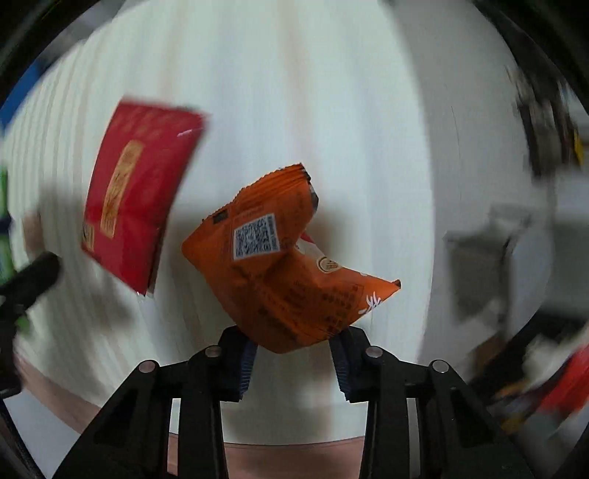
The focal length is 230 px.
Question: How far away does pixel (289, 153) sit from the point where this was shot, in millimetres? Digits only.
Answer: 105

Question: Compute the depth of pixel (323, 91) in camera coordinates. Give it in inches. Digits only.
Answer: 3.8

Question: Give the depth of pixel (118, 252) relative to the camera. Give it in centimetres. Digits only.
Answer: 10.4

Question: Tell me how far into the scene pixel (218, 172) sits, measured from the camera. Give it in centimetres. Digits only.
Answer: 10.6

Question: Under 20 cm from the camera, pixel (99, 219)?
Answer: Yes.

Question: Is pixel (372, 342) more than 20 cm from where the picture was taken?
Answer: No.

